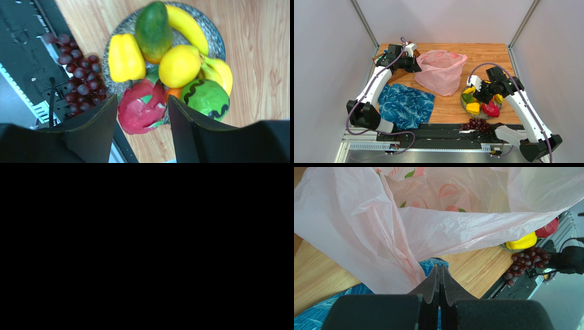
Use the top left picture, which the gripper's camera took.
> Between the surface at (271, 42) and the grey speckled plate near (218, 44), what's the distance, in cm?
14.9 cm
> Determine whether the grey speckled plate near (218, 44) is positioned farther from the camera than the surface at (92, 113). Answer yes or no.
yes
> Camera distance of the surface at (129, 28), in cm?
28.6 cm
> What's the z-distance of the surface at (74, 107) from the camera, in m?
0.337 m
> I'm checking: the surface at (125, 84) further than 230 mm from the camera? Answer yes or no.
yes
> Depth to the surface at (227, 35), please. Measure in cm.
33.1 cm
